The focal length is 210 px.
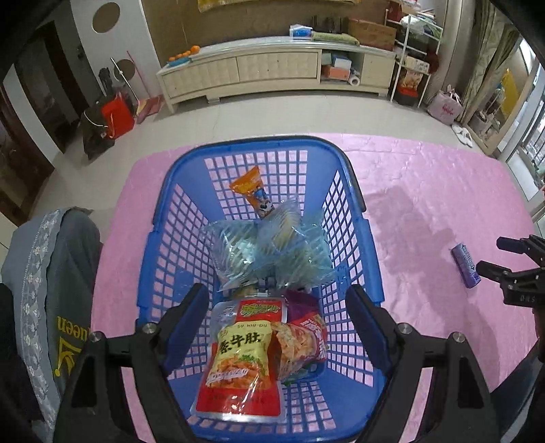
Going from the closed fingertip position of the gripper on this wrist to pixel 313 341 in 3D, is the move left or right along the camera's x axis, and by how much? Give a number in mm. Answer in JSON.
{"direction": "right", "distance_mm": 36}

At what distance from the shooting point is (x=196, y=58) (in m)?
0.947

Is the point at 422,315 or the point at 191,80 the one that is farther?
the point at 191,80

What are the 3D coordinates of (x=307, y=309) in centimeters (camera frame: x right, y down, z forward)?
(3.4, 8.9, 21.7)

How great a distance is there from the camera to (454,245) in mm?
261

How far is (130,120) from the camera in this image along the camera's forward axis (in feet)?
4.121

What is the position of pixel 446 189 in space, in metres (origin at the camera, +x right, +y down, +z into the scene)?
(0.347, -0.079, 0.315)

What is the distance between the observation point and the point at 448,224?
28.0cm

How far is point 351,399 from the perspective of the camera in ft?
0.370

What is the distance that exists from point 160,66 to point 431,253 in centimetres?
204.8

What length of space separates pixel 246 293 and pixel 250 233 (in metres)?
0.070

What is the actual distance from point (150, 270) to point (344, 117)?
133.4cm

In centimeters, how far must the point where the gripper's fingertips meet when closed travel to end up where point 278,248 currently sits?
7.3

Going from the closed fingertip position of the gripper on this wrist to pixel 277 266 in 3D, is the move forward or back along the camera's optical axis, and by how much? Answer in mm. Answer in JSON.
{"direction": "forward", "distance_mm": 92}

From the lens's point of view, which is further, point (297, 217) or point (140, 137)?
point (140, 137)

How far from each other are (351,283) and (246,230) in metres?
0.134

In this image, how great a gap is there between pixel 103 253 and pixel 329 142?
1.336ft

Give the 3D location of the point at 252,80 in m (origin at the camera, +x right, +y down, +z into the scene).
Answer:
(-0.158, -1.021, 1.173)

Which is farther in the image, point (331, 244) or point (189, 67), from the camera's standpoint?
point (189, 67)

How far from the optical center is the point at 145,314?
12.5cm

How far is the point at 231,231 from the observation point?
0.777 ft

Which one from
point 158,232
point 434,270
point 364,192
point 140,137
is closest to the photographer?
point 158,232

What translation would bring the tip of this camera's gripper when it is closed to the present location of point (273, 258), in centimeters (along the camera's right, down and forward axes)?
(-0.3, -0.4, 8.3)

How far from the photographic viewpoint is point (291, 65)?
108.3cm

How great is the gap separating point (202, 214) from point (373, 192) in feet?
0.869

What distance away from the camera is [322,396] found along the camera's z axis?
14.7 cm

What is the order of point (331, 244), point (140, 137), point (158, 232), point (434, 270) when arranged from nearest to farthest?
point (158, 232)
point (331, 244)
point (434, 270)
point (140, 137)
